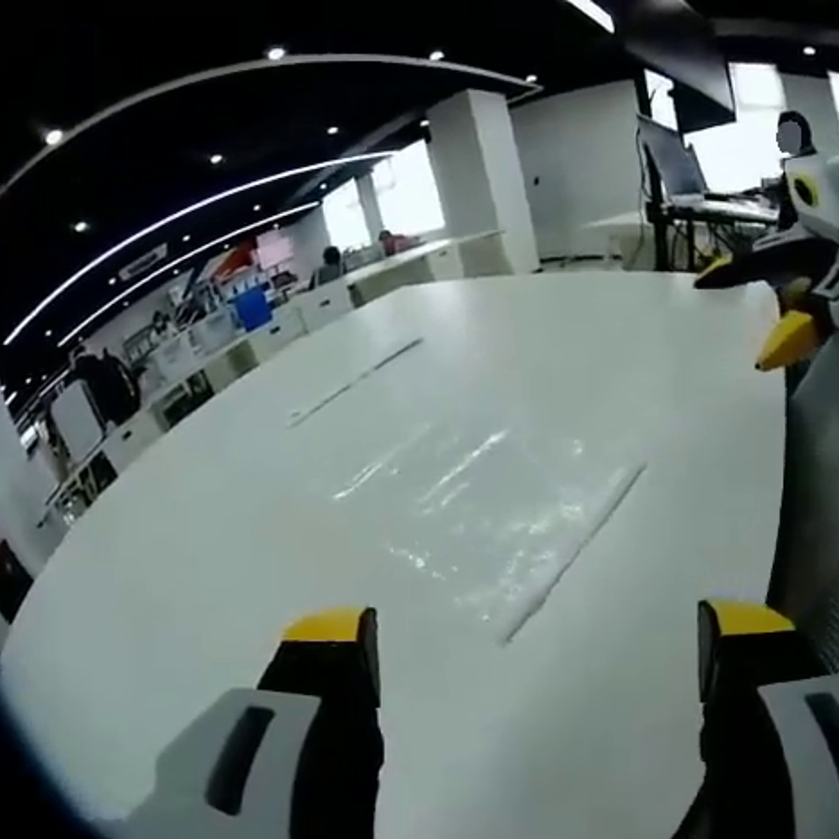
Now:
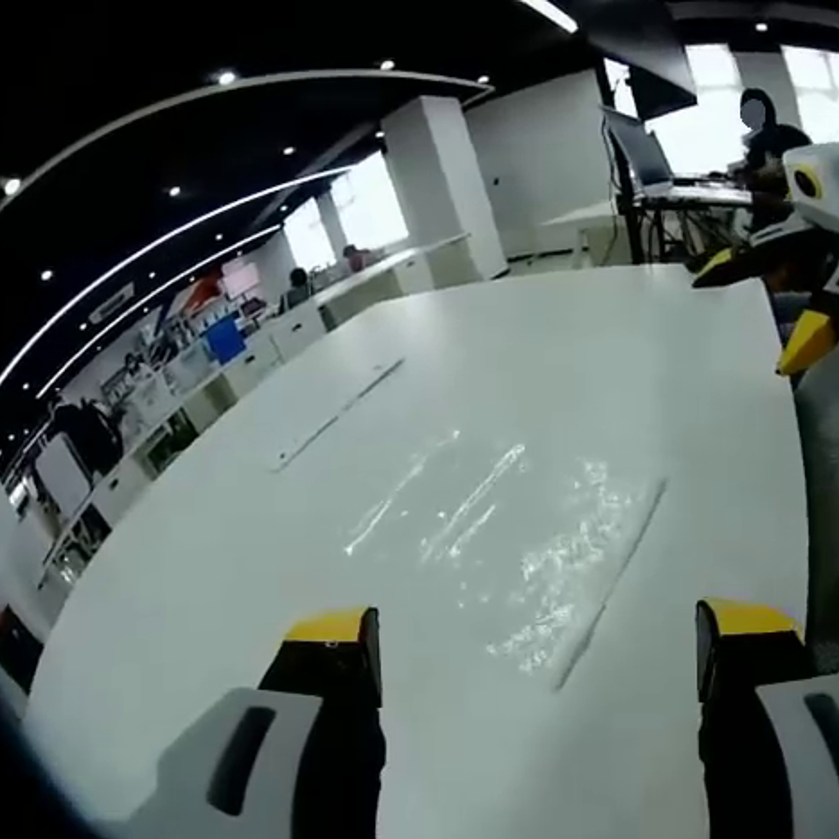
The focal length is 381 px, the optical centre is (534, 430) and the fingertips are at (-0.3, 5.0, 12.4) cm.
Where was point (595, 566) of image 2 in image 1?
[563, 536]
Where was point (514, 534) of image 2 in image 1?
[493, 501]
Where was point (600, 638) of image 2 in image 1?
[556, 602]
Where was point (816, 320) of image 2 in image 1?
[799, 319]
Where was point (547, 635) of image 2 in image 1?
[508, 594]
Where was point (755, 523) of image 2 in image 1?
[728, 511]
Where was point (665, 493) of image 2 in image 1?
[642, 476]
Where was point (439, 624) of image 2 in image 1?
[408, 574]
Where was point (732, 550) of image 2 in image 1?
[700, 533]
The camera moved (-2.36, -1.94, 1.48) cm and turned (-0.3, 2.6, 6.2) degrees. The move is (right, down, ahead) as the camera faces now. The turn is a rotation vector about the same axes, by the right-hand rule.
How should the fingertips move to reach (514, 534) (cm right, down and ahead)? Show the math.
Same point in image 1: (493, 501)
Lens distortion: small
With the camera's turn undone = (493, 501) rotated by (0.3, -2.6, -6.2) degrees = (483, 504)
Disparity in x = 483 - 514 = -31 px
Pixels from centre = 483 - 534 = -51 px
Depth = (focal length · move right - pixels from centre · move ahead) / disparity = (381 · (-2.36) - (-51) · 1.48) / (-31) = (-899.16 - (-75.48)) / (-31) = -823.68 / (-31) = 26.6 cm
Right of the camera = (x - centre x) · depth / focal length = (514 - 534) · 26.6 / 381 = -1.4 cm
Down from the camera = (y - centre y) · depth / focal length = (534 - 430) · 26.6 / 381 = 7.3 cm
Offset = (right, down, depth) - fingertips = (-1.4, 7.3, 26.6) - (-0.3, 5.0, 12.4) = (-1.1, 2.3, 14.2) cm
Would closing now pinch that exact spot? no
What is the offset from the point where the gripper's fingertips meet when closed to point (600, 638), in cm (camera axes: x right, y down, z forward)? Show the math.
Same point in image 1: (556, 602)
Lens distortion: too large to triangulate
Estimated depth ≈ 18.9 cm
Right of the camera ≈ 3.7 cm
Down from the camera ≈ 11.7 cm
Offset = (right, down, depth) - fingertips = (3.7, 11.7, 18.9) - (-0.3, 5.0, 12.4) = (4.0, 6.7, 6.5) cm
Would closing now pinch that exact spot? no
